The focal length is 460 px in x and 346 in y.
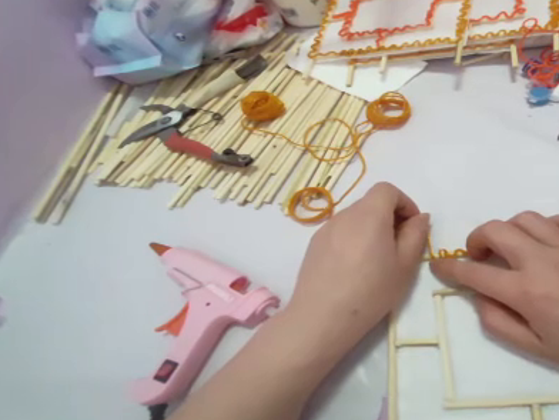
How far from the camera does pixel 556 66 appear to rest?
34.2 cm

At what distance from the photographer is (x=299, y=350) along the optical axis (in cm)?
26.1

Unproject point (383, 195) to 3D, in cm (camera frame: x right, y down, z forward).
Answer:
(6.7, -1.2, 28.8)

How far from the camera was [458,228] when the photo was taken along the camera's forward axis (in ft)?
1.024

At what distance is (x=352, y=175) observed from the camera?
38.2 cm

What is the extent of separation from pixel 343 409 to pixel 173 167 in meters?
0.314

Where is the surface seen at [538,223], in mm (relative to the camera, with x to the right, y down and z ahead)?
(150, 12, 240)

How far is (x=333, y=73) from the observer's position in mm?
458

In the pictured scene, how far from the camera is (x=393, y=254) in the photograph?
0.901ft

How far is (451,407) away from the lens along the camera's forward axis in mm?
257

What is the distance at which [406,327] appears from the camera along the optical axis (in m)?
0.294

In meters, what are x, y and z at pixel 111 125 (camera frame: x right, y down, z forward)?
(-0.172, -0.124, 0.555)

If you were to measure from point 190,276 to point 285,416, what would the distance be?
0.143 metres

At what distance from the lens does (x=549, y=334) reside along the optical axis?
0.724 feet
